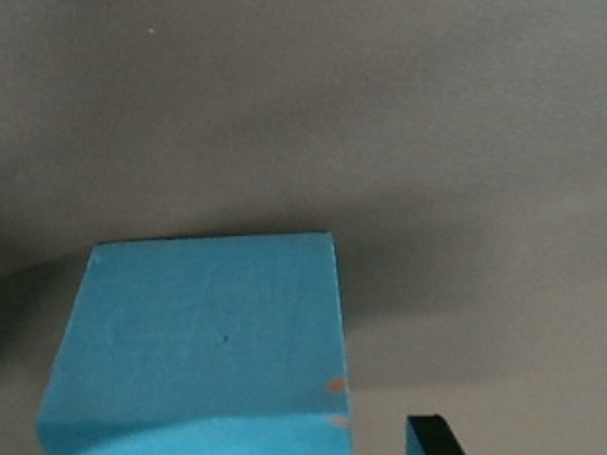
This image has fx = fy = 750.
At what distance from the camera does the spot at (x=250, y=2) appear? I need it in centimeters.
The spot at (x=250, y=2) sits about 15.3 cm away.
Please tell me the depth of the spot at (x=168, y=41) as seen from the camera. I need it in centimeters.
15.7 cm.
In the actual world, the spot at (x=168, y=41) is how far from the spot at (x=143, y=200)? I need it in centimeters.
Best guess: 4.3 cm.
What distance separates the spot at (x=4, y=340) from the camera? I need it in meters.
Around 0.207 m.
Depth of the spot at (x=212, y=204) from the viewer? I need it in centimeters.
It's roughly 18.2 cm from the lens.
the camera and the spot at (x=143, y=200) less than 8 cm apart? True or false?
false
